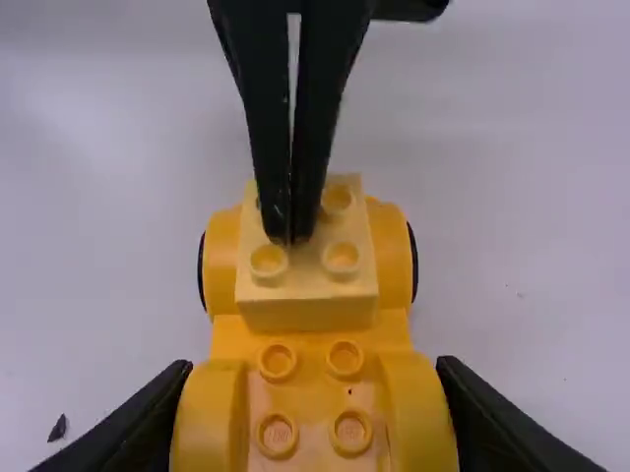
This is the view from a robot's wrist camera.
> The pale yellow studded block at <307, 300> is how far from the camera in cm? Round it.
Approximately 9 cm.
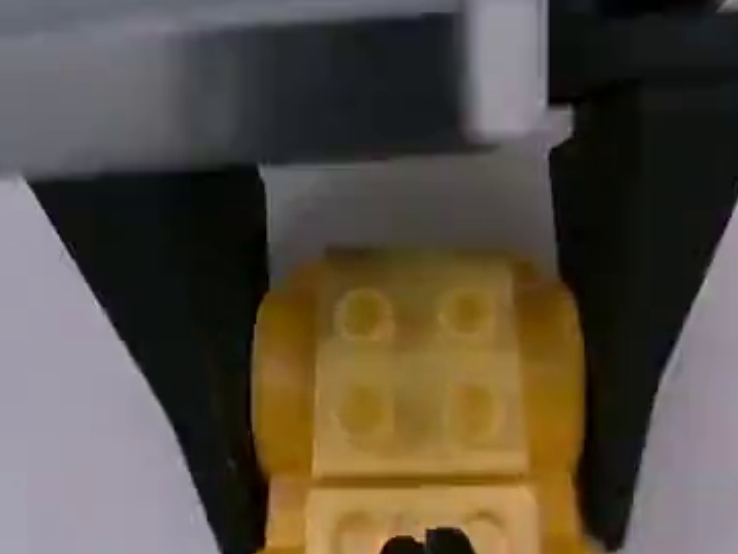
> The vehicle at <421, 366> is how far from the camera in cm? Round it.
Approximately 13 cm.
